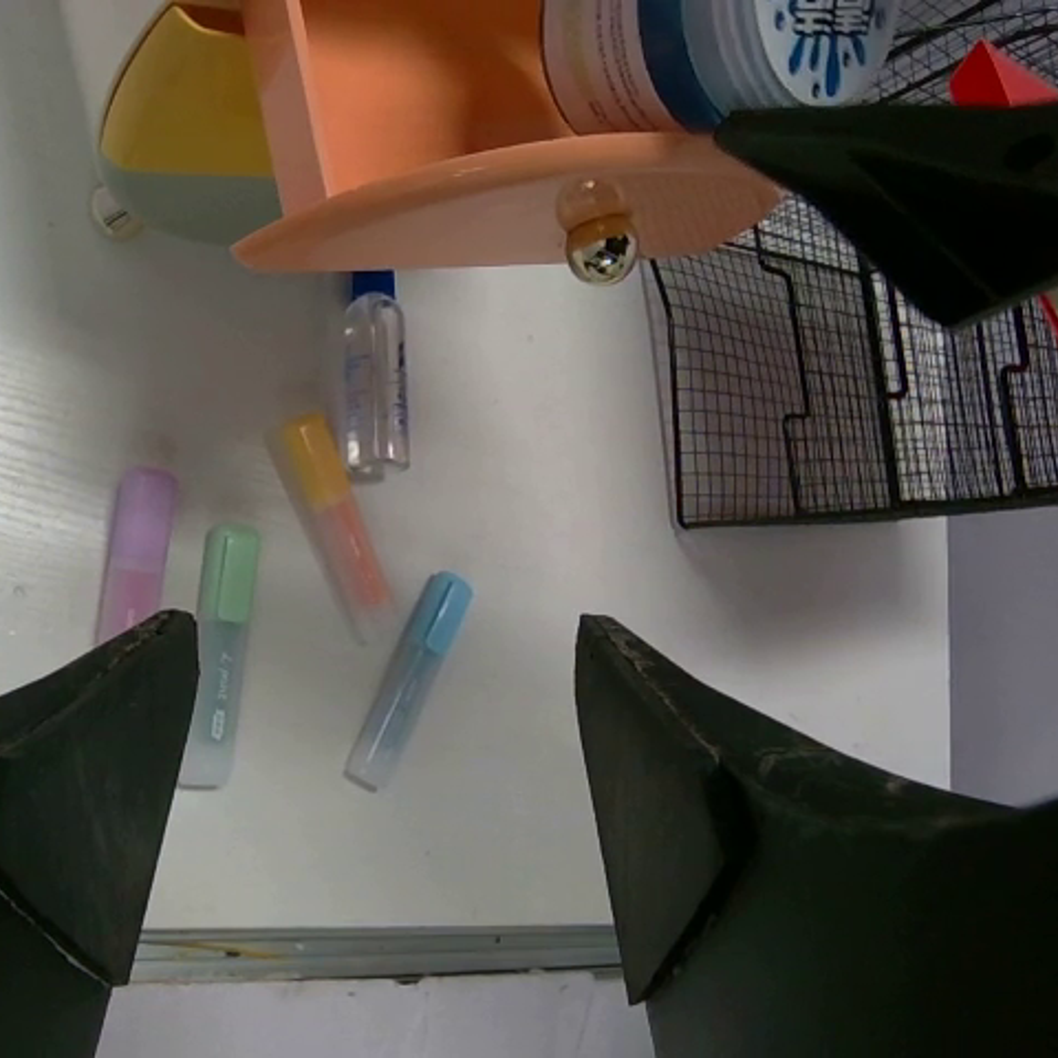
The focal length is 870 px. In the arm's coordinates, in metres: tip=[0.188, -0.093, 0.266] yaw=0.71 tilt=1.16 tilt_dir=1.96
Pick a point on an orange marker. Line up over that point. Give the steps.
Orange marker: pixel (305, 450)
Where the gripper would land: (42, 662)
Gap right in the picture: about 0.110 m
Gap up in the picture: about 0.103 m
Picture right, in the arm's axes = (cos(yaw), sin(yaw)) = (cos(0.71), sin(0.71)) = (0.758, 0.652)
Picture up, in the arm's axes = (-sin(yaw), cos(yaw)) = (-0.652, 0.758)
Move = gap right * picture right + gap up * picture up = 0.110 * (0.758, 0.652) + 0.103 * (-0.652, 0.758) = (0.016, 0.150) m
New position = tip + move = (0.188, -0.093) + (0.016, 0.150) = (0.204, 0.057) m
Distance to move = sqrt(0.016^2 + 0.150^2) = 0.151 m
Lined up already (within 0.02 m)? 0.151 >= 0.02, so no
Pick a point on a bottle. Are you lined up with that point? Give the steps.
Bottle: pixel (373, 408)
Where the gripper would land: (42, 662)
Gap right in the picture: about 0.143 m
Gap up in the picture: about 0.129 m
Picture right, in the arm's axes = (cos(yaw), sin(yaw)) = (cos(0.71), sin(0.71)) = (0.758, 0.652)
Picture up, in the arm's axes = (-sin(yaw), cos(yaw)) = (-0.652, 0.758)
Move = gap right * picture right + gap up * picture up = 0.143 * (0.758, 0.652) + 0.129 * (-0.652, 0.758) = (0.024, 0.191) m
New position = tip + move = (0.188, -0.093) + (0.024, 0.191) = (0.212, 0.098) m
Distance to move = sqrt(0.024^2 + 0.191^2) = 0.193 m
Lined up (within 0.02 m)? 0.193 >= 0.02, so no
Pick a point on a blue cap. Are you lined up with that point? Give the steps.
Blue cap: pixel (446, 596)
Where the gripper would land: (42, 662)
Gap right in the picture: about 0.196 m
Gap up in the picture: about 0.038 m
Picture right, in the arm's axes = (cos(yaw), sin(yaw)) = (cos(0.71), sin(0.71)) = (0.758, 0.652)
Picture up, in the arm's axes = (-sin(yaw), cos(yaw)) = (-0.652, 0.758)
Move = gap right * picture right + gap up * picture up = 0.196 * (0.758, 0.652) + 0.038 * (-0.652, 0.758) = (0.124, 0.157) m
New position = tip + move = (0.188, -0.093) + (0.124, 0.157) = (0.312, 0.064) m
Distance to move = sqrt(0.124^2 + 0.157^2) = 0.200 m
Lined up (within 0.02 m)? 0.200 >= 0.02, so no
